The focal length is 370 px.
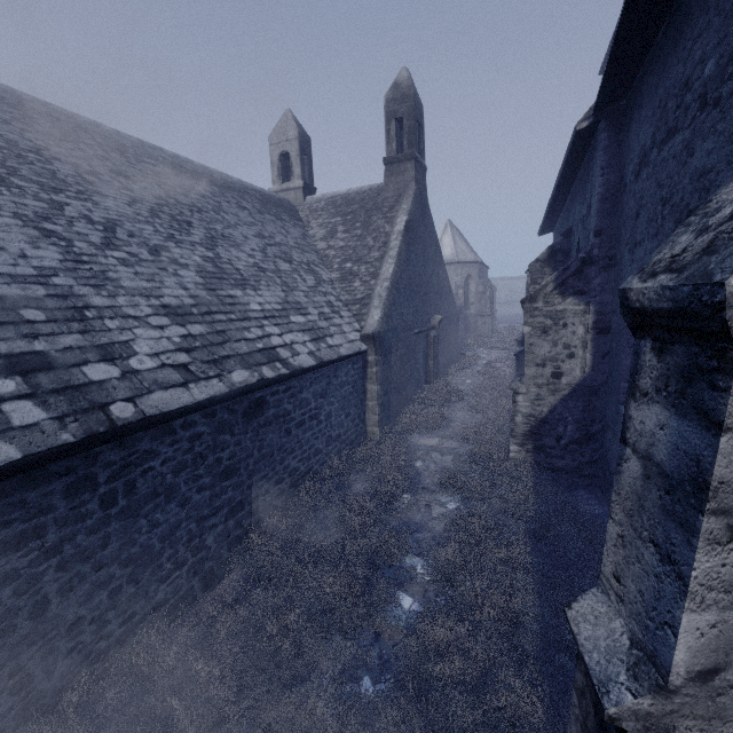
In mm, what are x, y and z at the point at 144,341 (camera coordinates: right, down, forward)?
(-3052, -339, 5047)

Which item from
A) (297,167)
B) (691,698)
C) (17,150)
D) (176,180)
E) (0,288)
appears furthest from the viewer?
(297,167)

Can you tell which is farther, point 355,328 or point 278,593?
point 355,328

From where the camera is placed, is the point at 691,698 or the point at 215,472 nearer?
the point at 691,698

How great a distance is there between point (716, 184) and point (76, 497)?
265 inches

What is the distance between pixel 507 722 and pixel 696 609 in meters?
3.05

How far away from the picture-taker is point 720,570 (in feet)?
4.88

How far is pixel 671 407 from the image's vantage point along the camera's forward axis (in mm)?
1656

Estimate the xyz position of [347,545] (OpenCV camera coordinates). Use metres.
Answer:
(-0.29, 2.71, 5.54)

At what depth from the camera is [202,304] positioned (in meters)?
6.57

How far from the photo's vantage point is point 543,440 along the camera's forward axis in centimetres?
802

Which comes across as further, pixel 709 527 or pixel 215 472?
pixel 215 472

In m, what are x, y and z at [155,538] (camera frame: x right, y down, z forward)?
(-2.61, 2.13, 4.54)

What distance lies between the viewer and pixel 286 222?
14148 millimetres

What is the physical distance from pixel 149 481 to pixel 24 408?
152 cm

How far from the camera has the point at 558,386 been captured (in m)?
7.72

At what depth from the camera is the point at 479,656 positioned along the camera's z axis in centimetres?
377

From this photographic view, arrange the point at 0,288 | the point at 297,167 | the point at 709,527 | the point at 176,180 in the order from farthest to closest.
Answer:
the point at 297,167 → the point at 176,180 → the point at 0,288 → the point at 709,527

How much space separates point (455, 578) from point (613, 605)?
3357 mm

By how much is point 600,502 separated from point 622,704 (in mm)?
6611

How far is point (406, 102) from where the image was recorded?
14.2 m

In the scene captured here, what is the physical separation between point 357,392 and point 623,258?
645 cm

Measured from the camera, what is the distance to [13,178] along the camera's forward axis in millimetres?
5934
